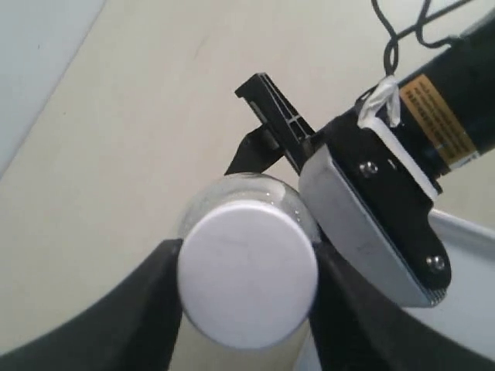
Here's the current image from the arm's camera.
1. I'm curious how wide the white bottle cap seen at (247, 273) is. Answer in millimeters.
35 millimeters
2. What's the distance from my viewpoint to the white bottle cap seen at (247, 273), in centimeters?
9.6 centimeters
